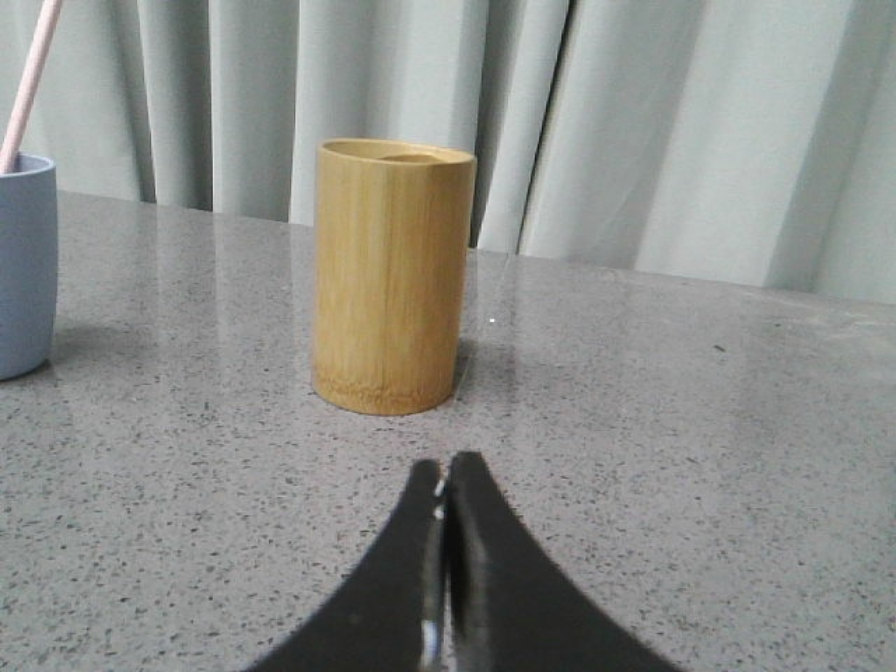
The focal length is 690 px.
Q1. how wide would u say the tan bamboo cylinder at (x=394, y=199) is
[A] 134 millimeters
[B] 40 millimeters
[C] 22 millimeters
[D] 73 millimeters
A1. D

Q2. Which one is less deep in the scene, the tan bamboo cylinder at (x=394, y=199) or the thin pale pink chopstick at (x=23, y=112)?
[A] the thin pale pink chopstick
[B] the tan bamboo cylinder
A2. B

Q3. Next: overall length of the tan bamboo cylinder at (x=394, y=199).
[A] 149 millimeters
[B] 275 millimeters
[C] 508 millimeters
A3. A

